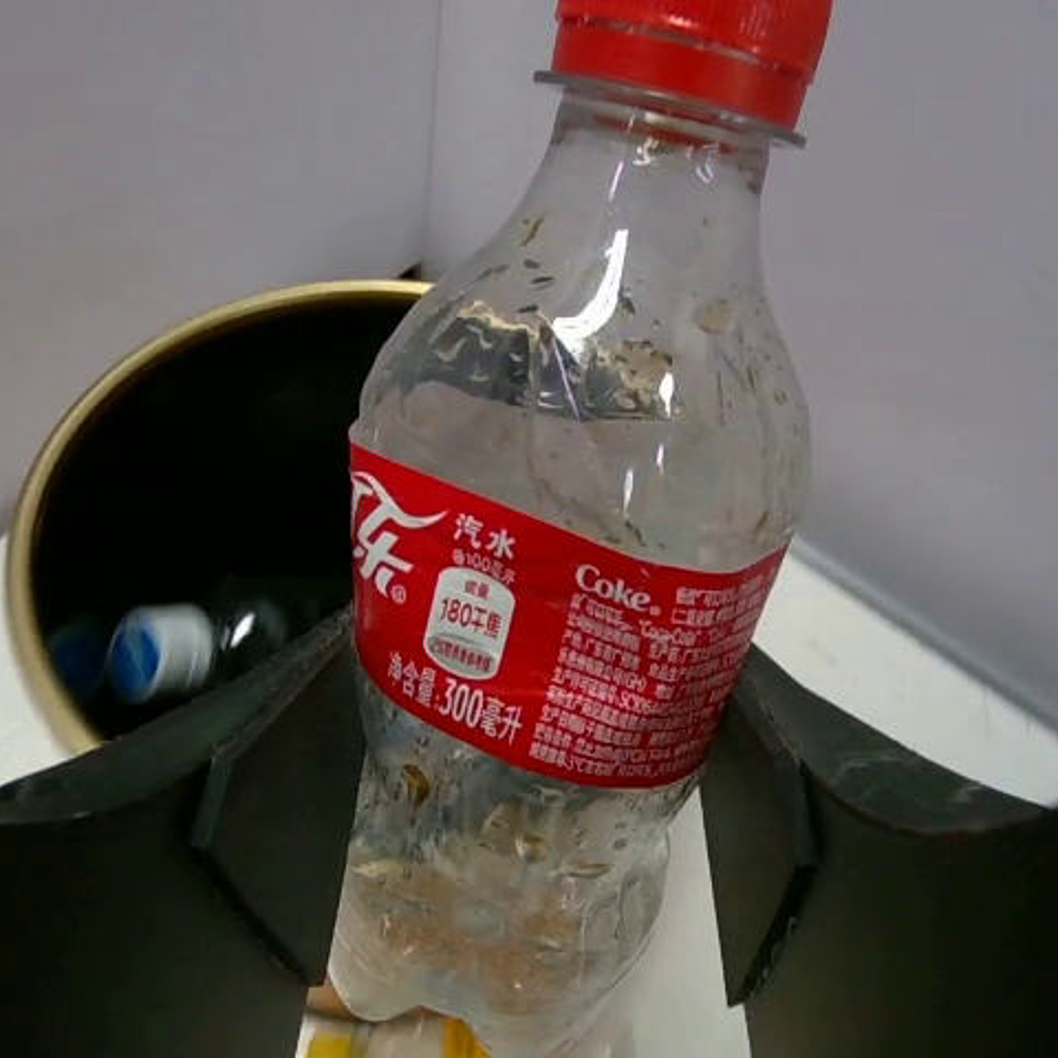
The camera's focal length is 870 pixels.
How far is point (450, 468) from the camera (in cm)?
9.9
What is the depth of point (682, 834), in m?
0.498
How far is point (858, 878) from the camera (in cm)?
6.1
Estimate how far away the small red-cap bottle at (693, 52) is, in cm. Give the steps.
Real size ≈ 2.8 cm
Edge pixels: (559, 38), (816, 65)
Size in the image = √((816 − 559)² + (65 − 38)²) = 258 px
Depth = focal length × real size ÷ size in the image = 870 × 2.8 ÷ 258 = 9.4 cm
